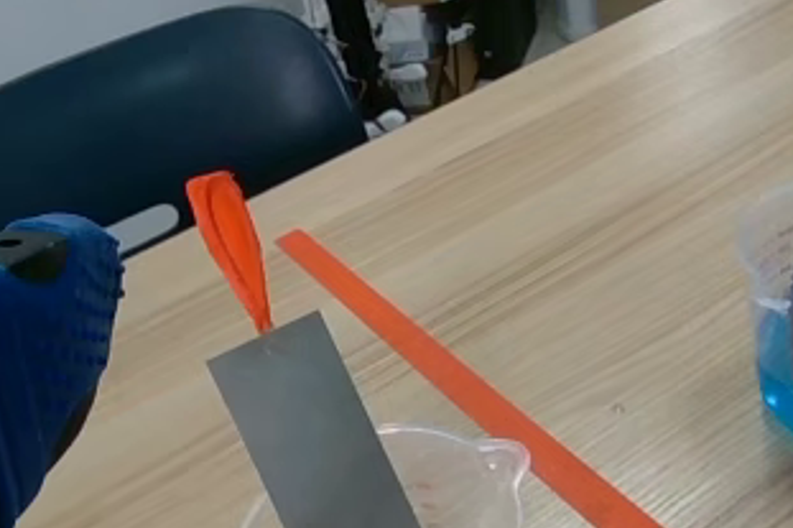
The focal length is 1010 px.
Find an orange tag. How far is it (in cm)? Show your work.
Pixel: (225, 220)
Edges: (208, 174), (260, 329)
Size in pixels = √((260 − 208)² + (329 − 174)²) = 163 px
Real size ≈ 5.7 cm
Depth = focal length × real size / size in pixels = 1010 × 5.7 / 163 = 35.3 cm
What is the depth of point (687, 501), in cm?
40.8
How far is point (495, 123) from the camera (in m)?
0.71
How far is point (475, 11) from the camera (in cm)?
243.0
